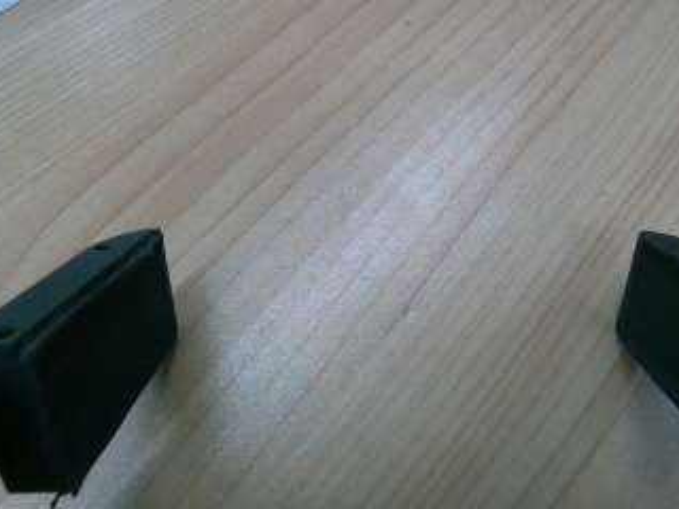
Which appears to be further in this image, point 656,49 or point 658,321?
point 656,49

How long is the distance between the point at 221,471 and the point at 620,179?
11.2 centimetres

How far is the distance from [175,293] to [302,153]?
45 millimetres

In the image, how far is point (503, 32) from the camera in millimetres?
129

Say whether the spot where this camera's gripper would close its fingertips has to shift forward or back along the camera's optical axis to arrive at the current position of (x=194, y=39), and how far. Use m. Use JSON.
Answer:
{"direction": "forward", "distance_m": 0.020}

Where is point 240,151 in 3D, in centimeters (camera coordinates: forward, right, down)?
(11.6, -2.4, -2.6)

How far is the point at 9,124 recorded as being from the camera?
0.122m

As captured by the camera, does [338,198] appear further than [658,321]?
Yes

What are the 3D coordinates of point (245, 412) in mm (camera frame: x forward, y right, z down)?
(93, -19, 32)

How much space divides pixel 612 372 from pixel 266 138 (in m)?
0.096

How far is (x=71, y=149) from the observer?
118 millimetres

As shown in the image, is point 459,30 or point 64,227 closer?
point 64,227

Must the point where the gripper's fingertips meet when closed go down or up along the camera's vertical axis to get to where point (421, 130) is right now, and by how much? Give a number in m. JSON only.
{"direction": "up", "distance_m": 0.038}

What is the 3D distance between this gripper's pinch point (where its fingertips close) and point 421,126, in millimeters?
40

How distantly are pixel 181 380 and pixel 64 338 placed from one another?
0.037m

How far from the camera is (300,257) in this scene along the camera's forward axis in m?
0.105

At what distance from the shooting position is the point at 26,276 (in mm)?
106

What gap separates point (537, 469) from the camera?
87 millimetres

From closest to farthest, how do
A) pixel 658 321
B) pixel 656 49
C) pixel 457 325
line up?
pixel 658 321
pixel 457 325
pixel 656 49

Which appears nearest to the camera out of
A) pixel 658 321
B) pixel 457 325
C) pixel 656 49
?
pixel 658 321

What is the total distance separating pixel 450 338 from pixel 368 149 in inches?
2.00

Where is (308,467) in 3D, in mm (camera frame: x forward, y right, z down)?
(89, -6, 41)

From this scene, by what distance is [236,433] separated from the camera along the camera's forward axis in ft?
0.300

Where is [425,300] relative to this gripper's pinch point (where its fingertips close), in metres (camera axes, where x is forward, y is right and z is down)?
(-0.012, 0.002, 0.004)

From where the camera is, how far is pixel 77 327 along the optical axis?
0.212 ft

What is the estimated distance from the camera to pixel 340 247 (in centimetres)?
10.5
